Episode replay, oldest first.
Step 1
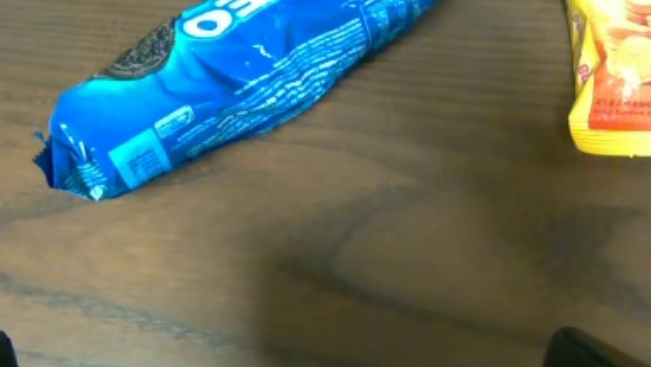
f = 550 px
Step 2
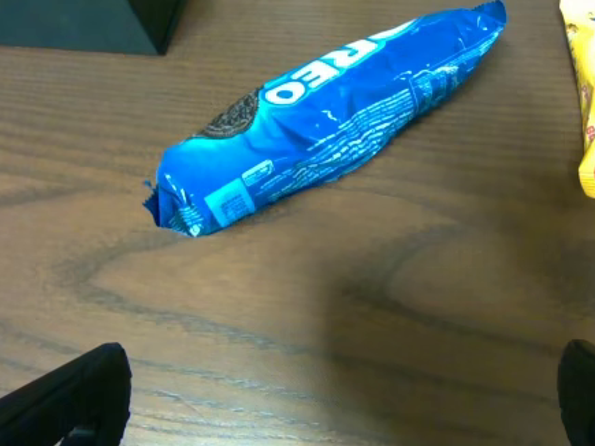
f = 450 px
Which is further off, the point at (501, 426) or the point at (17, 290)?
the point at (17, 290)
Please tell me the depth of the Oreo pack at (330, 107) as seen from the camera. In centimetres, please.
19.3 centimetres
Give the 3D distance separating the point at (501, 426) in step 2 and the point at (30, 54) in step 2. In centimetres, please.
32.0 centimetres
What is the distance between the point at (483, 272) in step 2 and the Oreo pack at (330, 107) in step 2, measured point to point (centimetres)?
10.0 centimetres
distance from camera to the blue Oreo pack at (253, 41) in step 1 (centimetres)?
19.1 centimetres
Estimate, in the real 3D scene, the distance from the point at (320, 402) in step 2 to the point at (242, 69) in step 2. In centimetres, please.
18.0 centimetres
